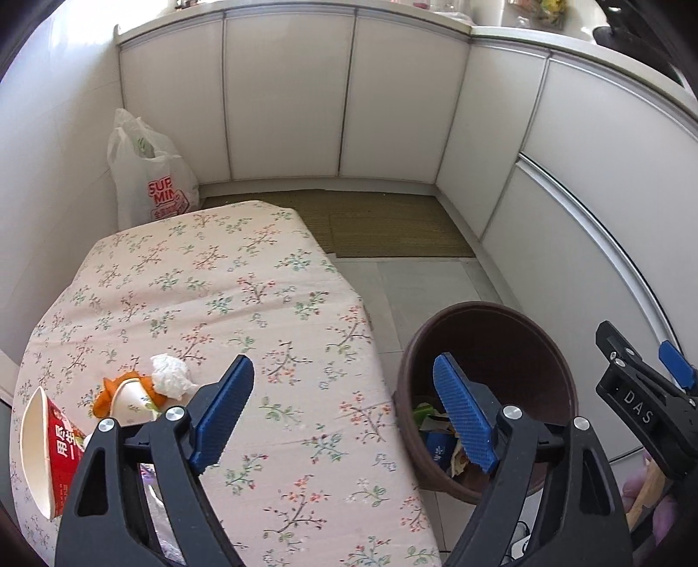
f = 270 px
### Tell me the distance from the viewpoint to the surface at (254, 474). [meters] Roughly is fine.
~0.20 meters

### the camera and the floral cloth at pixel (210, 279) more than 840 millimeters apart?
no

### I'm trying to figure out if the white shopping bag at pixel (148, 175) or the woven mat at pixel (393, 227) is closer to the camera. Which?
the white shopping bag

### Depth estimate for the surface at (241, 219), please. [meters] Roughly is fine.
~0.45 meters

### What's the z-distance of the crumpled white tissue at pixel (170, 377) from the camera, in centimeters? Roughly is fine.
~22 centimeters

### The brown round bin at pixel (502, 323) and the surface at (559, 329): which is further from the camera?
the surface at (559, 329)

